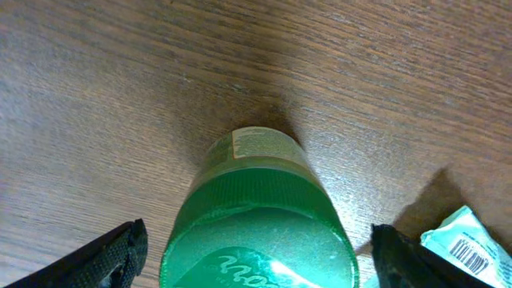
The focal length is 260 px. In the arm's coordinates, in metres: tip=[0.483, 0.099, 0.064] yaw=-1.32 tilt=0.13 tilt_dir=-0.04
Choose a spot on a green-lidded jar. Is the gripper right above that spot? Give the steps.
Green-lidded jar: pixel (258, 228)
Spot straight below the gripper: (253, 238)
Gap right in the image ≈ 0.000 m
Gap up in the image ≈ 0.016 m
Image right, in the arm's axes = (cos(yaw), sin(yaw)) = (cos(-1.32), sin(-1.32)) = (0.248, -0.969)
Image up, in the arm's axes = (-sin(yaw), cos(yaw)) = (0.969, 0.248)
Move = gap right * image right + gap up * image up = 0.000 * (0.248, -0.969) + 0.016 * (0.969, 0.248) = (0.016, 0.004) m
Goal = tip + move = (0.483, 0.099) + (0.016, 0.004) = (0.499, 0.103) m
Length of the move = sqrt(0.016^2 + 0.004^2) = 0.016 m
Lined up (within 0.02 m)? 0.016 < 0.02, so yes
